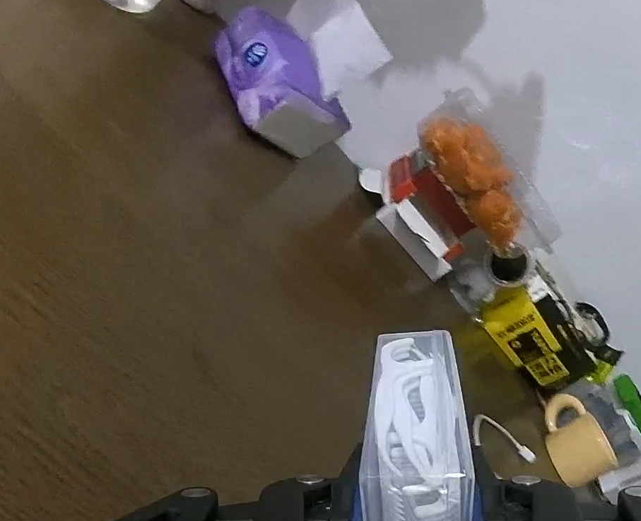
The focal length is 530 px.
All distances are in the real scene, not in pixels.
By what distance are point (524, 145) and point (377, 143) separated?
20.5 cm

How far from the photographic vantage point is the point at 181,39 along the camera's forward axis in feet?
1.57

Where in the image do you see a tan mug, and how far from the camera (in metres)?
[580, 442], 0.626 metres

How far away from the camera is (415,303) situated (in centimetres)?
57.0

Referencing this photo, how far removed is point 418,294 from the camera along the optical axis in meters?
0.60

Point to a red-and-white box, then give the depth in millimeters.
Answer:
(428, 208), 638 millimeters

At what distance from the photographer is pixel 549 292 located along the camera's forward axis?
2.370 ft

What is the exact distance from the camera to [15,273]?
0.19 meters

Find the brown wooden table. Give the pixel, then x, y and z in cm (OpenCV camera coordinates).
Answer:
(54,286), at (-11.5, 0.8, 20.4)

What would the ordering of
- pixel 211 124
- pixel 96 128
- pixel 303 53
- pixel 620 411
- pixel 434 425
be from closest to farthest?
pixel 434 425, pixel 96 128, pixel 211 124, pixel 303 53, pixel 620 411

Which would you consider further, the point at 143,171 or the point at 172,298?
the point at 143,171

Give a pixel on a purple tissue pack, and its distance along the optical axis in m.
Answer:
(273, 74), 0.452 m

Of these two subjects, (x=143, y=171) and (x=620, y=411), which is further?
(x=620, y=411)

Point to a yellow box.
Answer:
(531,339)

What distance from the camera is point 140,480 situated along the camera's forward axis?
7.12 inches

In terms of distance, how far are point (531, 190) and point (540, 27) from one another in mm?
228

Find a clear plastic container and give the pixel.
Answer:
[415, 428]

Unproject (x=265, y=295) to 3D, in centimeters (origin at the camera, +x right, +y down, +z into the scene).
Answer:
(-3.5, 2.2, 33.7)

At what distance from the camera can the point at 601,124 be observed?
0.65 meters

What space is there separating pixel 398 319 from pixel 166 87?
302 mm

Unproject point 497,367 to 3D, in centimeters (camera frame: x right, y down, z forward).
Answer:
(24.5, 14.8, 69.4)

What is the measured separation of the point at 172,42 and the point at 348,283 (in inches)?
11.18

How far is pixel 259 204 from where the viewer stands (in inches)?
16.14
